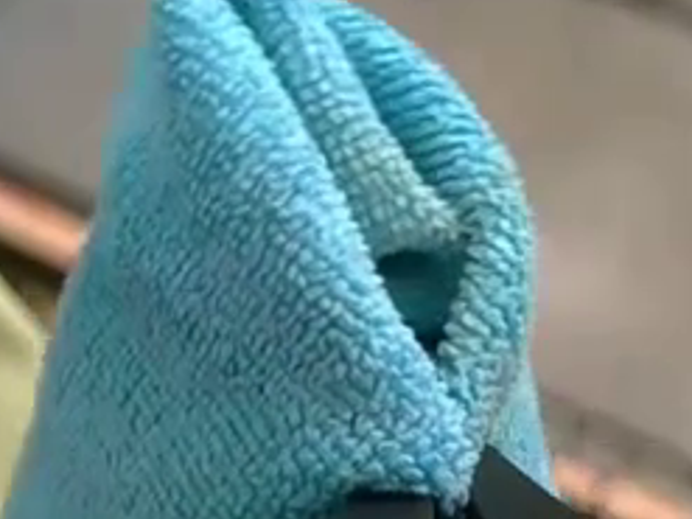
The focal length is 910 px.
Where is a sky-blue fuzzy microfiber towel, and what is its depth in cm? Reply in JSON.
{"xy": [287, 352], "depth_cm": 9.3}
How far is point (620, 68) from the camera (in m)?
1.702
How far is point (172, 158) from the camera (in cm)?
10.1
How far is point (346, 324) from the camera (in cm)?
9.0
